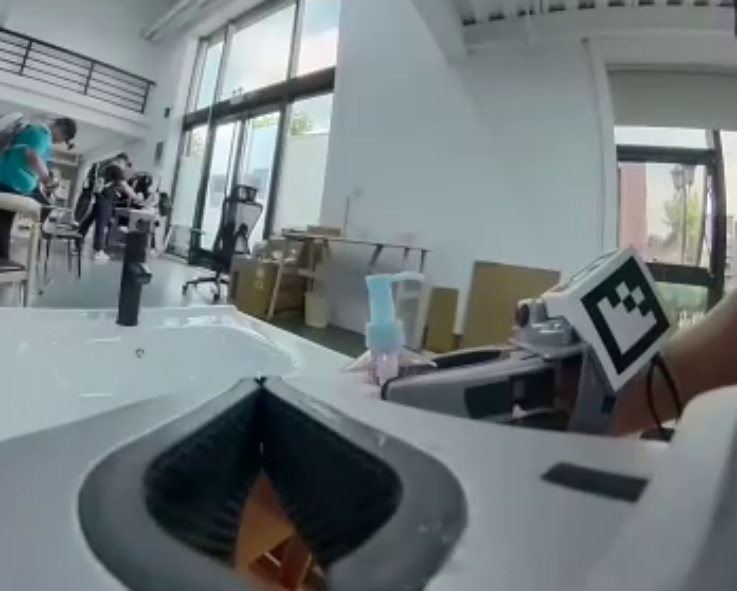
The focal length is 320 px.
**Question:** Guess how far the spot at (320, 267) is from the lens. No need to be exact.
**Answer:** 2.9 metres

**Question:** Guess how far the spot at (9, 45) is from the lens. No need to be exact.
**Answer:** 1.9 metres

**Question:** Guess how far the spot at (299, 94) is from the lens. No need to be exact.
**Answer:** 3.3 metres

